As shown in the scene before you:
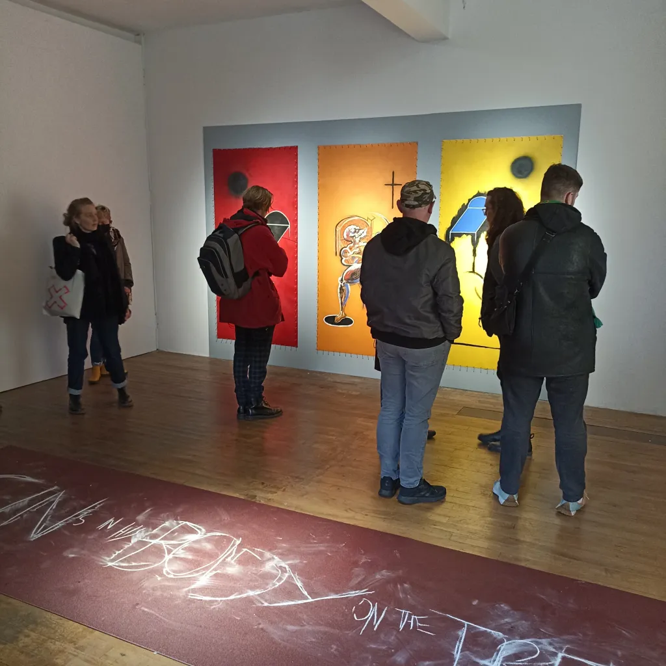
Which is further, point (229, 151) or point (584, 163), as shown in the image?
point (229, 151)

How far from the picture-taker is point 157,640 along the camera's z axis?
7.07 ft

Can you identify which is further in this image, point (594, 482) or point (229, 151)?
point (229, 151)

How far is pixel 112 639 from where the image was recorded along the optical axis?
2166 millimetres

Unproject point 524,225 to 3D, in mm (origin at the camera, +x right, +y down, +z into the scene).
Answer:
(858, -482, 2787)

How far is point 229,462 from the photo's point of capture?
12.0ft

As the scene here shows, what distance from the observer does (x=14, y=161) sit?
194 inches

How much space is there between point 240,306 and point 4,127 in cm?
250

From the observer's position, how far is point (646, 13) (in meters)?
4.18

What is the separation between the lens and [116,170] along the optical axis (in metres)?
5.91

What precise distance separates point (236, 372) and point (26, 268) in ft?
7.04

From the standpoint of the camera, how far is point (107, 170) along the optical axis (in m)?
5.80

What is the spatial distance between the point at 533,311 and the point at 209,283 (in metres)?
2.04

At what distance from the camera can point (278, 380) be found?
5441 millimetres

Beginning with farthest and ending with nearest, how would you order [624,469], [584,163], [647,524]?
[584,163]
[624,469]
[647,524]

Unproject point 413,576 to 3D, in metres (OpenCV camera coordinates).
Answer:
(0.33, 0.99, 2.53)

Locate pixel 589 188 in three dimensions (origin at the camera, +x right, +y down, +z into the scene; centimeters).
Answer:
(186, -105, 452)

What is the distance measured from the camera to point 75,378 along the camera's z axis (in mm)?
4469

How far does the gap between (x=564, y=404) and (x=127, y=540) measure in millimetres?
2075

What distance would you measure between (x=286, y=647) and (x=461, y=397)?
3.13 meters

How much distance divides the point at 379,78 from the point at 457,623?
422cm

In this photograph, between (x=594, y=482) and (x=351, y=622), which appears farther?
(x=594, y=482)

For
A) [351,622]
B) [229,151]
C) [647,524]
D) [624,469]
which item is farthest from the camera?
[229,151]
